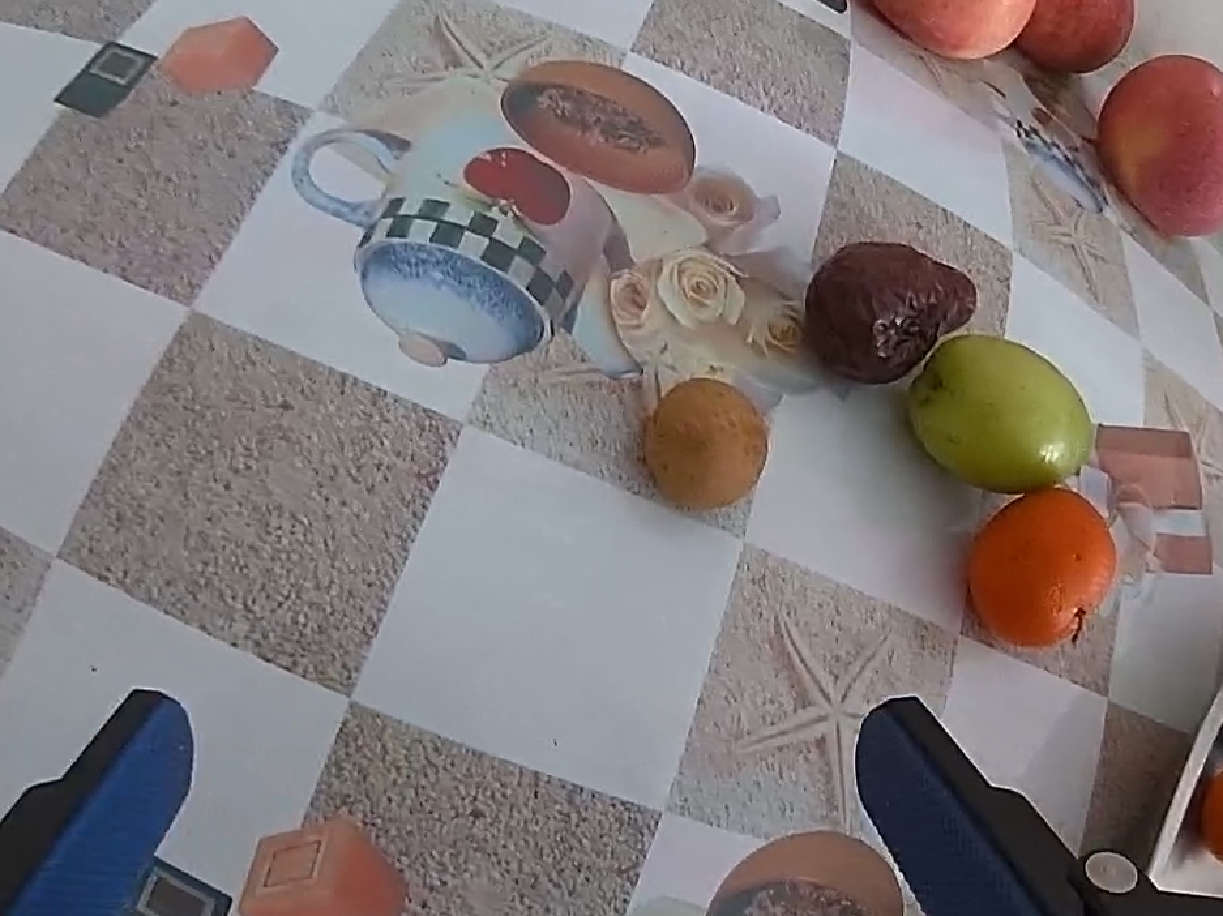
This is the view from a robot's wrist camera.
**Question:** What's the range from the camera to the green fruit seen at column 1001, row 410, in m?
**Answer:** It's 0.162 meters away.

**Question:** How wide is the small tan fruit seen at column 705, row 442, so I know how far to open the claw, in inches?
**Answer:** Probably around 1.0 inches.

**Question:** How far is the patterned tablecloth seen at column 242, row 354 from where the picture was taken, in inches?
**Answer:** Roughly 6.5 inches from the viewpoint.

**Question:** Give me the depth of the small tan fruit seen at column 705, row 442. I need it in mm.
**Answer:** 156 millimeters from the camera.

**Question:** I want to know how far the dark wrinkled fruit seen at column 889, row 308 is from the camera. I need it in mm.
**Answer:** 167 millimeters from the camera.

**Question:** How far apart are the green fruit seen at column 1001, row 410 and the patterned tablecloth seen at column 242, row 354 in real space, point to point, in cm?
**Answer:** They're about 17.2 centimeters apart.

